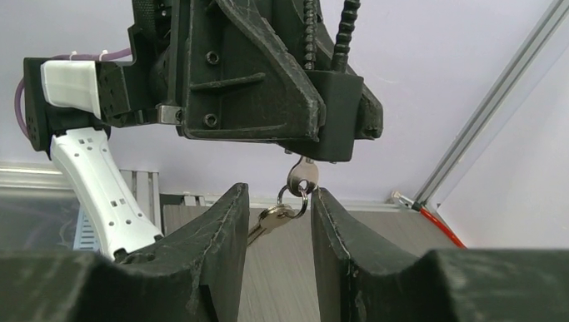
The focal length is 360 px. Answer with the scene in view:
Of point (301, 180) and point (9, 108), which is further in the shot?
point (9, 108)

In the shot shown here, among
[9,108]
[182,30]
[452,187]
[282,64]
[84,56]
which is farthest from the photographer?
[452,187]

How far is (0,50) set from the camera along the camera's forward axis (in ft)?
1.653

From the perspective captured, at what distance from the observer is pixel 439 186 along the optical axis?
39.20 inches

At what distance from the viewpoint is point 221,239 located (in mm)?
89

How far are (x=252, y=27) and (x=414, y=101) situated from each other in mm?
733

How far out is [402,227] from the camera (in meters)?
0.866

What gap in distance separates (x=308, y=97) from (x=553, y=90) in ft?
2.858

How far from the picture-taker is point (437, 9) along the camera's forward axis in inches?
26.46

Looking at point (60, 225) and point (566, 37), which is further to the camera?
point (566, 37)

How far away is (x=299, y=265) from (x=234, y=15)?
22.62 inches

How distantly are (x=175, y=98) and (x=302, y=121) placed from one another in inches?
3.54

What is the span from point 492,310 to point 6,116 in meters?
0.705

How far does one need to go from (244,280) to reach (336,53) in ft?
1.731

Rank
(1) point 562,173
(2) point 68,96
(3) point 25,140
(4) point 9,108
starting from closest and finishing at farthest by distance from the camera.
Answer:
(2) point 68,96, (4) point 9,108, (3) point 25,140, (1) point 562,173

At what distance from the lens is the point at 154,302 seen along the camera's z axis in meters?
0.050

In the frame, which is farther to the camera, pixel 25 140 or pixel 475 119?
pixel 475 119

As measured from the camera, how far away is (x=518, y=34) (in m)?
0.770

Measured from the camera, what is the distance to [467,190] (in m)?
0.928

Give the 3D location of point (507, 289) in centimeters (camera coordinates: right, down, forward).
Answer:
(2.1, 1.2, 3.3)

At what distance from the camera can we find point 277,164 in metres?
0.806

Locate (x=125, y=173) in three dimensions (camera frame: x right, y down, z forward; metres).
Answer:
(-0.307, 0.024, 0.696)

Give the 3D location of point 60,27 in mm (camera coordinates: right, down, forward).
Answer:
(-320, -192, 507)
